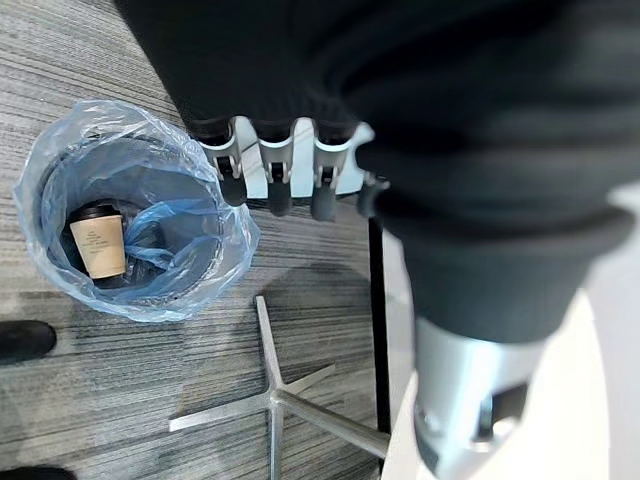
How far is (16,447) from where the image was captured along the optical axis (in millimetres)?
457

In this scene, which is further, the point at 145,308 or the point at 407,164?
the point at 145,308

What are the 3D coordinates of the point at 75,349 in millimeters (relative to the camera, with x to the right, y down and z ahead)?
(-407, 148, 510)

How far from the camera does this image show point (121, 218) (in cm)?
52.4

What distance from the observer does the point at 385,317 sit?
987mm

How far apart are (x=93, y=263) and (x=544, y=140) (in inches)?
23.05

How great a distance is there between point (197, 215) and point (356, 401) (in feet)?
2.231

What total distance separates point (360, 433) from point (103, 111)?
52.7cm

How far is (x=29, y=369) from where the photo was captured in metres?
0.474

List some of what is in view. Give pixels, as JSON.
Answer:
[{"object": "blue plastic bag", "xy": [215, 249]}, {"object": "small bin", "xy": [55, 169]}, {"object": "paper cup", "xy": [97, 241]}]

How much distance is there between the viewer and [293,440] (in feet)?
2.462

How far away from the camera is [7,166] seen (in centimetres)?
47.5

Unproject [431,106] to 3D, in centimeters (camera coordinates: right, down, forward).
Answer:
(1.9, -2.7, 5.5)

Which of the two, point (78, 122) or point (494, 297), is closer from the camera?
point (494, 297)

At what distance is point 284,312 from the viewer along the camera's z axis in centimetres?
75.7

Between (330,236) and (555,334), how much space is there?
802mm

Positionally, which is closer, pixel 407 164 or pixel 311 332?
pixel 407 164

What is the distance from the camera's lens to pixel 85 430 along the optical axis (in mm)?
511
